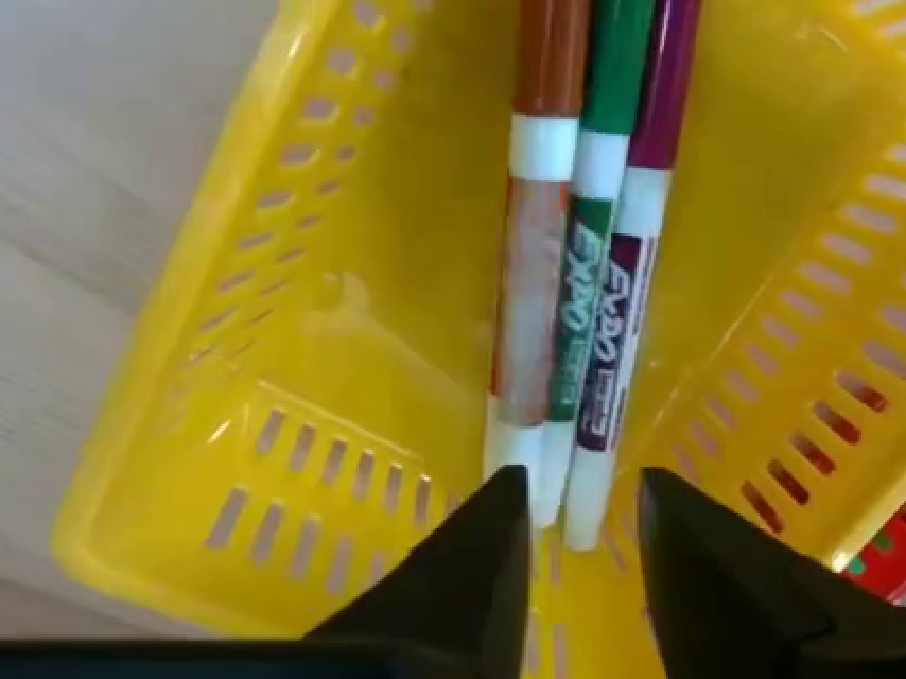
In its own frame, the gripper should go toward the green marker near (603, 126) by 3 millimeters to the right and 57 millimeters up.
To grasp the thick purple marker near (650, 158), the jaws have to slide right.
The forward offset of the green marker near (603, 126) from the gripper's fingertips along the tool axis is 33 millimeters.
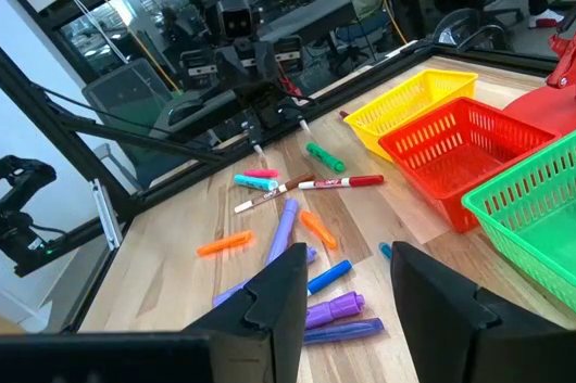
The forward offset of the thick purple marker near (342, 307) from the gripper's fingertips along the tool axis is 146 millimeters.
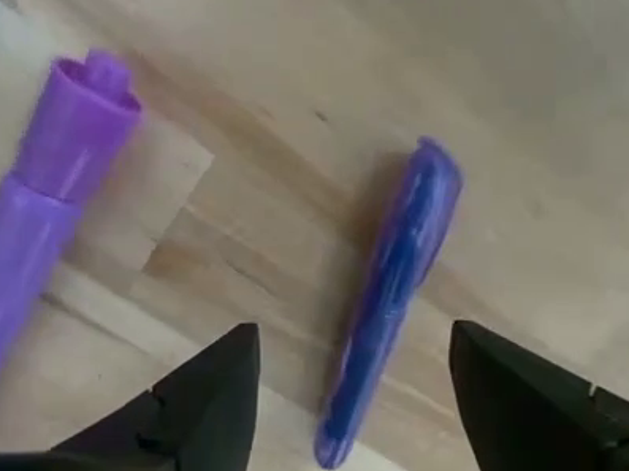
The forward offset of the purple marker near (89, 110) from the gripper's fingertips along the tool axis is 10 millimeters.
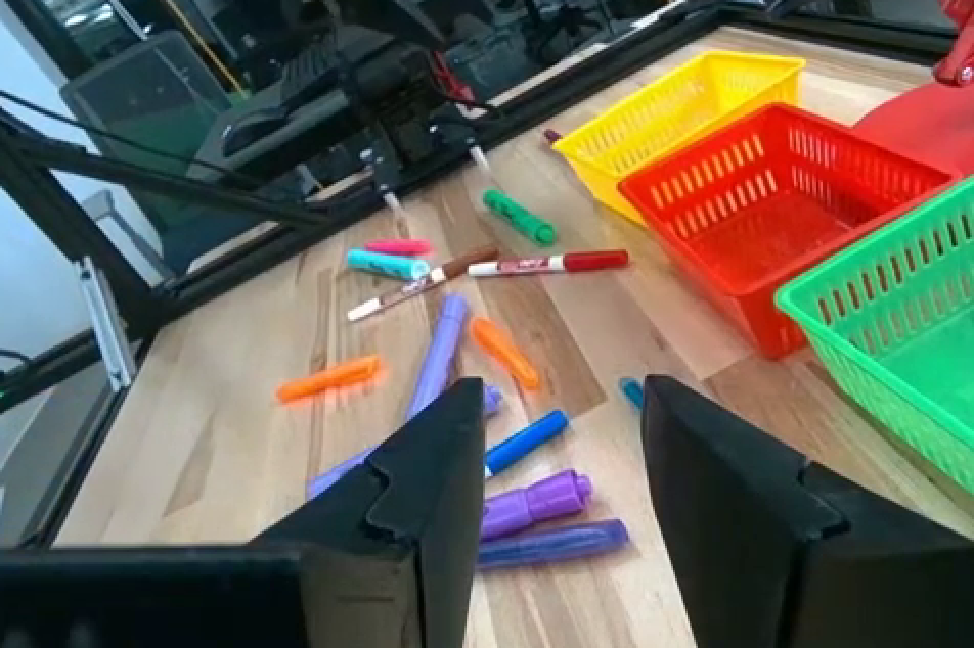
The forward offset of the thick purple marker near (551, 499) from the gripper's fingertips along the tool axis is 146 millimeters.
